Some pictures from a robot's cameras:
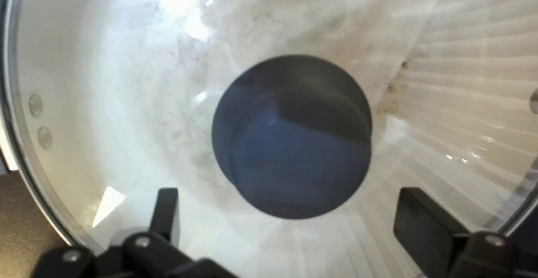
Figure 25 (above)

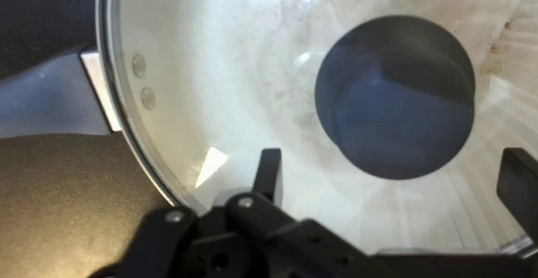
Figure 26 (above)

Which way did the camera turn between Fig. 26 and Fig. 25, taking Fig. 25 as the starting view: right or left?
left
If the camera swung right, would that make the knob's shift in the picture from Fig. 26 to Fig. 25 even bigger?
yes
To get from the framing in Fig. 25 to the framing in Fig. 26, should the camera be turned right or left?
left
